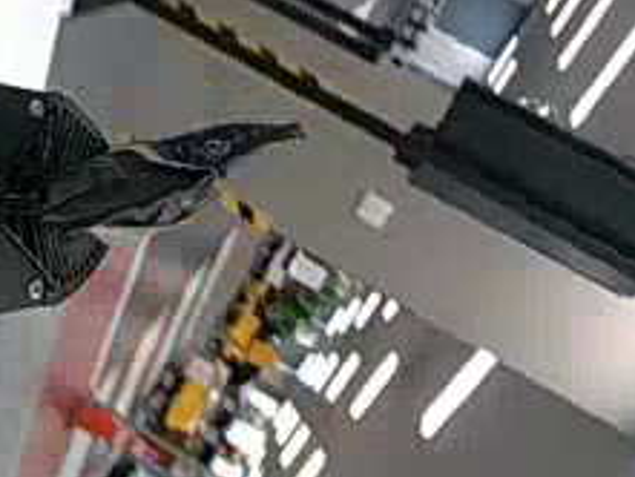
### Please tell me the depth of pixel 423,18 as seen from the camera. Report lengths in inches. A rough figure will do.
488in

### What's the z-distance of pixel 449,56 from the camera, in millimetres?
12572mm

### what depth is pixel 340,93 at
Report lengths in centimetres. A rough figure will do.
244cm

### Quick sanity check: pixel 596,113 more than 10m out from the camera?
no

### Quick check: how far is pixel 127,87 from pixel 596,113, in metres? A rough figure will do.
4.65m

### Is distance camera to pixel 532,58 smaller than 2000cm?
yes

